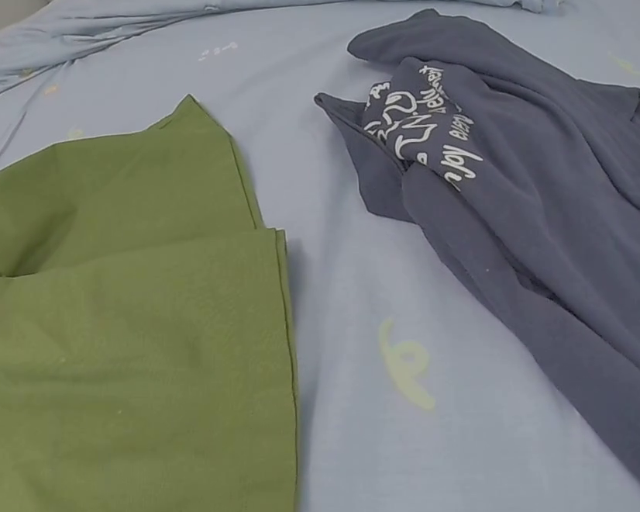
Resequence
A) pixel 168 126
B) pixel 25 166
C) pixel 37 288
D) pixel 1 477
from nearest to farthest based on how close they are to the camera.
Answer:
pixel 1 477 < pixel 37 288 < pixel 25 166 < pixel 168 126

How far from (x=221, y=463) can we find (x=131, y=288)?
11.6cm

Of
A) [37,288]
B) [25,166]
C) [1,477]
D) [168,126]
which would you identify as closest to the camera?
[1,477]

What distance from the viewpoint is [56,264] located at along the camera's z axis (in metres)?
0.272

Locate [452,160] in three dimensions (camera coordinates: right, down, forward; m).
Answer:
(0.072, -0.051, 0.225)

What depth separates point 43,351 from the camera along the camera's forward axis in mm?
193

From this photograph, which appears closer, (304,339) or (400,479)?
(400,479)

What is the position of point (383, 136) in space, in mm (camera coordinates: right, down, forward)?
(42, -76, 269)

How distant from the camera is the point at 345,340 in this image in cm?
21.5

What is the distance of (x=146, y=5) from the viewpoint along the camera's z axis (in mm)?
580

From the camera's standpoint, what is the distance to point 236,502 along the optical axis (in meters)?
0.153

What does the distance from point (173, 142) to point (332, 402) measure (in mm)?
255

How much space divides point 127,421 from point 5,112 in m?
0.658

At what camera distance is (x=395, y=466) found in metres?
0.171

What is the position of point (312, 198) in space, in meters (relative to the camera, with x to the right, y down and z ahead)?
(-0.004, -0.039, 0.286)

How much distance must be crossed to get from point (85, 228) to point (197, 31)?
1.331 feet

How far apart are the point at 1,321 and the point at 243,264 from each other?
0.167 m

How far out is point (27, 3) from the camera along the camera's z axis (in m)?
1.153

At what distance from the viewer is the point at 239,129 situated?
1.163ft

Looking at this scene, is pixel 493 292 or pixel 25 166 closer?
pixel 493 292

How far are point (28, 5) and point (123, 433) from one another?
170.7 cm

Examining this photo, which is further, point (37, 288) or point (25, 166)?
point (25, 166)

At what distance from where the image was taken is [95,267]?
22.8 centimetres
